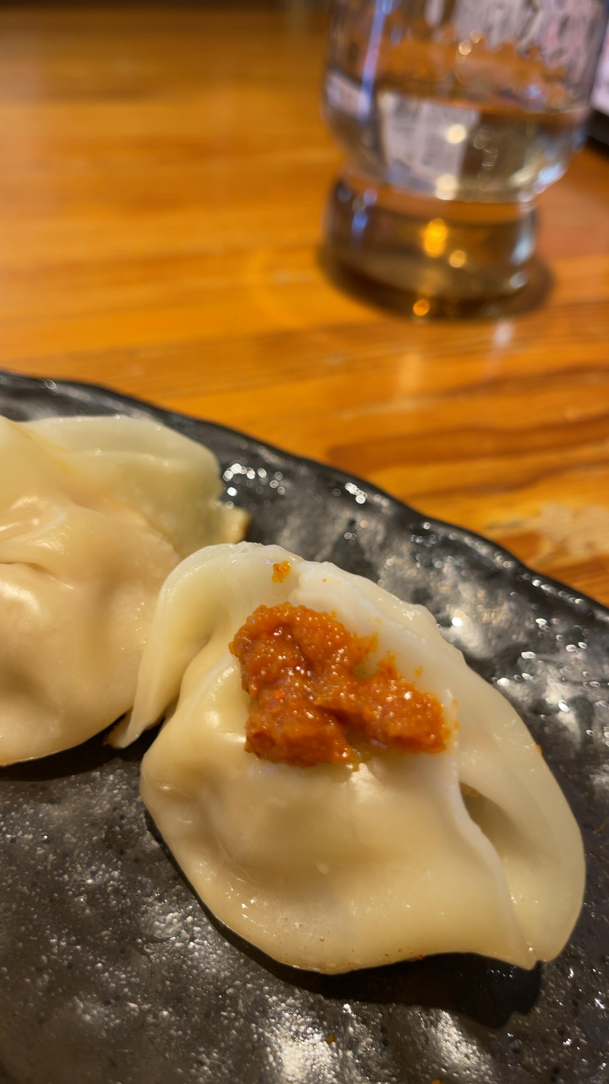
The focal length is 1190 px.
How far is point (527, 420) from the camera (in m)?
0.261
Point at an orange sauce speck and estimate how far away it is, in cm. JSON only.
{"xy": [325, 692], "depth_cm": 14.3}
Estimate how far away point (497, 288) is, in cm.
30.1
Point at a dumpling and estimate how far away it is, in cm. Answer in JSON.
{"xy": [351, 803], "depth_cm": 14.9}
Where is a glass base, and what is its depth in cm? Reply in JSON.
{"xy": [430, 246], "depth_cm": 28.5}
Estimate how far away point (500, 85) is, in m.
0.276
